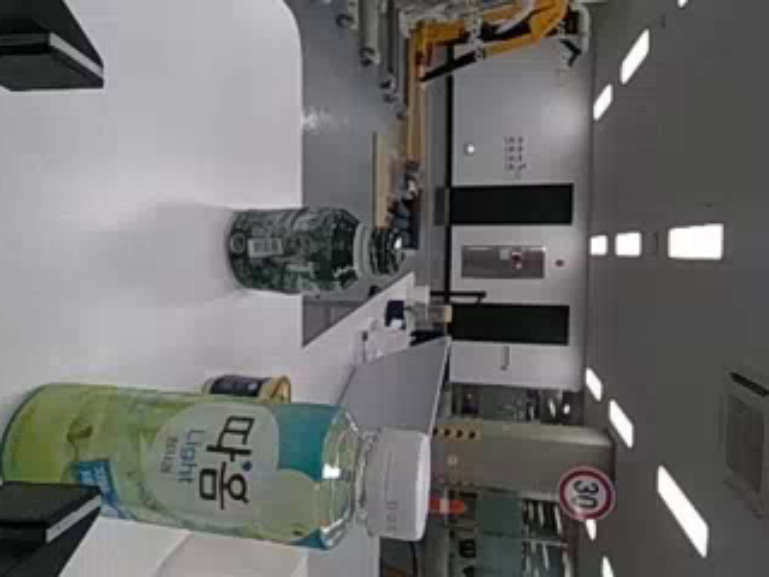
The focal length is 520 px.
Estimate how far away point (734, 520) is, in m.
3.670
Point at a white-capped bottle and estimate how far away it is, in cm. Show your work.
Location: (195, 462)
Endpoints: (210, 530), (222, 396)
Size in pixels = √((222 - 210)² + (530 - 396)²) = 135 px
Physical size ≈ 5.1 cm
Distance = focal length · physical size / size in pixels = 520 · 5.1 / 135 = 19.6 cm
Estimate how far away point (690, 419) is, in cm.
441.8
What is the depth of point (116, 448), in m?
0.208
